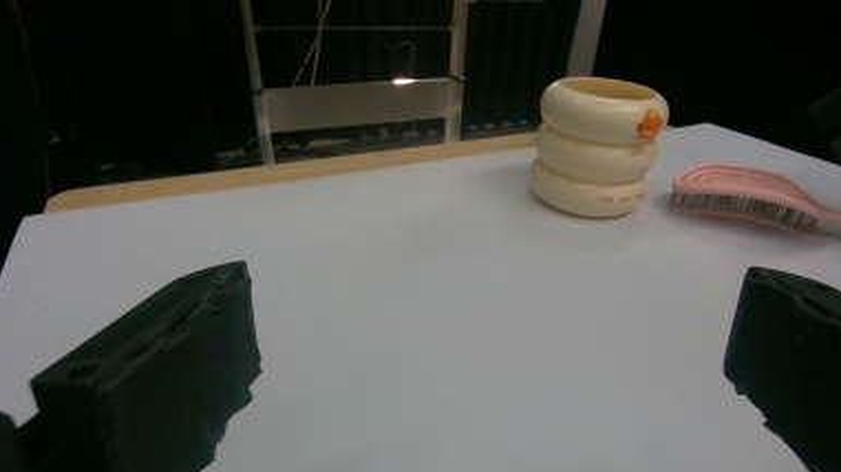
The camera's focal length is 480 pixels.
The cup at x=603, y=113 is placed, relative to the hairbrush at x=736, y=192, to the left in this shot.
Toward the cup at x=603, y=113, the hairbrush at x=736, y=192 must move in the image in this vertical direction: up.
